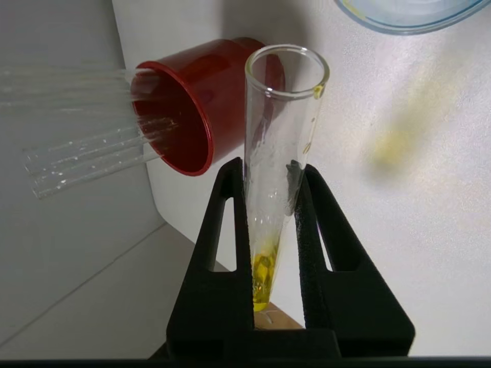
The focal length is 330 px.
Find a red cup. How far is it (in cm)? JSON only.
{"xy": [197, 96], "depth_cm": 19.2}
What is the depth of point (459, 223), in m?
0.219
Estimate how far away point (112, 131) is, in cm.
43.5
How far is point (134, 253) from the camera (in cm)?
57.5
